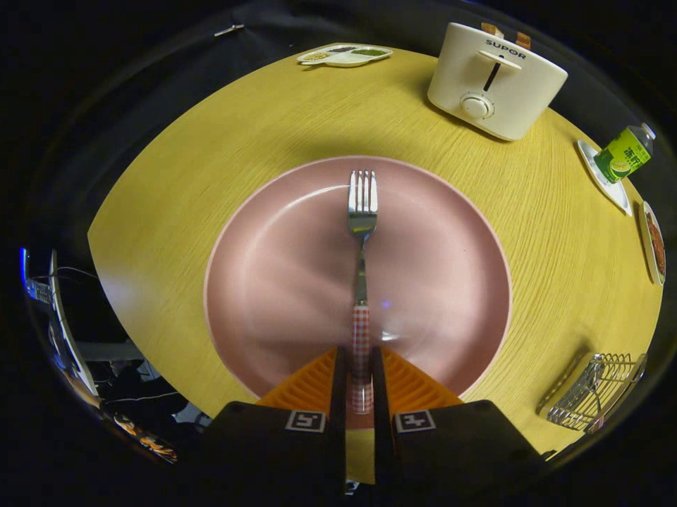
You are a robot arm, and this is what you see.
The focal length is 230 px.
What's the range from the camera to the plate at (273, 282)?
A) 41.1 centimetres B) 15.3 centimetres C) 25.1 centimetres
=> B
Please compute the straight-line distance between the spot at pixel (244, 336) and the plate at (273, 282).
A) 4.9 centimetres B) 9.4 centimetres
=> A
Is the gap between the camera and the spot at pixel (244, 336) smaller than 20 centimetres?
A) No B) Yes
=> B
